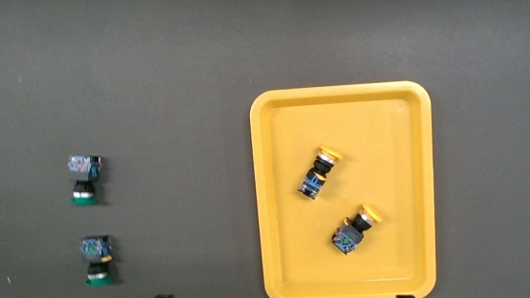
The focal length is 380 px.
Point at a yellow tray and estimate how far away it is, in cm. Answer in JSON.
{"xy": [376, 122], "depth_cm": 57.6}
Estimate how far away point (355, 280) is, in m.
0.61
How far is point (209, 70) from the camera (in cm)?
58.3
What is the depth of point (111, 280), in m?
0.63
